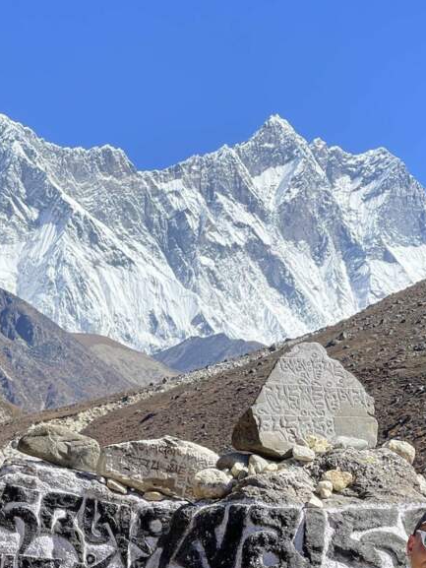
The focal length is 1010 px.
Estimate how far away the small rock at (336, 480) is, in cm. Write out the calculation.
Edge pixels: (319, 481), (353, 481)
True span ≈ 25.6 cm
Span in pixels = 353 − 319 = 34 px
Distance = focal length × true span / span in pixels = 1010 × 25.6 / 34 = 760.5 cm
